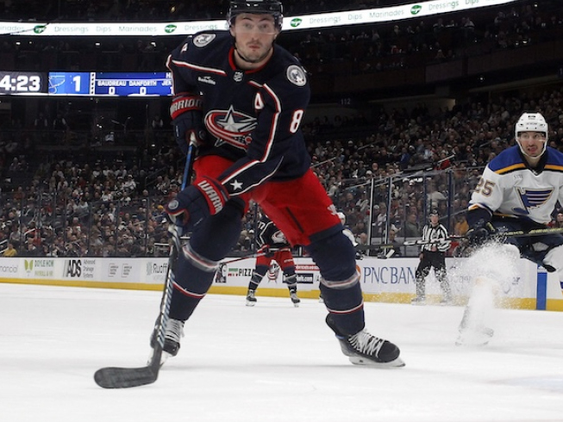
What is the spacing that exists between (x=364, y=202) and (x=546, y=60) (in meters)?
11.9

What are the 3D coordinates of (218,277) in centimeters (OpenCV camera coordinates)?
(-115, 122, 1774)

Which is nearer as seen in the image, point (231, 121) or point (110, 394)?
point (110, 394)

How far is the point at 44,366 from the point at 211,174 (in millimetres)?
1057

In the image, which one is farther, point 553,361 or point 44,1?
point 44,1

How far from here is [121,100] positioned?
3514 cm

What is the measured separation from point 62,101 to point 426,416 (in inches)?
1326

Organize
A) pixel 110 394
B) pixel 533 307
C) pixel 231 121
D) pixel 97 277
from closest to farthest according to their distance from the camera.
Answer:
pixel 110 394
pixel 231 121
pixel 533 307
pixel 97 277

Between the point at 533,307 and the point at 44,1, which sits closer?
the point at 533,307

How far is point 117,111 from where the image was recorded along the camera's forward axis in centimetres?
3499

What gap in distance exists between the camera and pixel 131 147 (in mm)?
33212

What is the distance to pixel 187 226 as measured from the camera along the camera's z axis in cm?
377

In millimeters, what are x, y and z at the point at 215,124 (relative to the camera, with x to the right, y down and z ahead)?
(-283, -370, 4158)

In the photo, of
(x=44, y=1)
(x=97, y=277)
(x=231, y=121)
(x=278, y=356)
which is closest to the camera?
(x=231, y=121)

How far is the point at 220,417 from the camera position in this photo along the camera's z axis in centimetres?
275

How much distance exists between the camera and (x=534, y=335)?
7.36 meters

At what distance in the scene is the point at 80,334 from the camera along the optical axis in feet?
20.2

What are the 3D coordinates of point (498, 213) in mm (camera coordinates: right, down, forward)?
(1501, 15, 6746)

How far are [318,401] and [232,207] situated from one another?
1246mm

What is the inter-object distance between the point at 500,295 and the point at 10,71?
28.9m

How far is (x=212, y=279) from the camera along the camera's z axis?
4279 millimetres

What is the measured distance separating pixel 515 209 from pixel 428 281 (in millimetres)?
7768

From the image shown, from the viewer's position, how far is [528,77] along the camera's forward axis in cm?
2665
